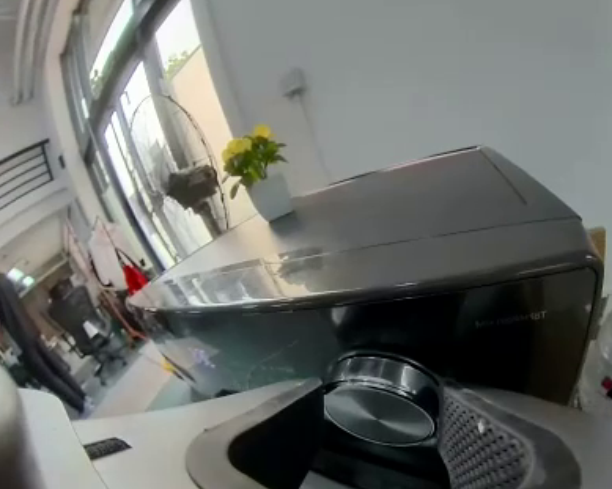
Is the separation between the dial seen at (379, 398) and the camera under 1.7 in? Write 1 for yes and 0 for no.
0
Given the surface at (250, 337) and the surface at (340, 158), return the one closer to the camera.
The closer one is the surface at (250, 337).
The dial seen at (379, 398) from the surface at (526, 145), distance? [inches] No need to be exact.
approx 32 in
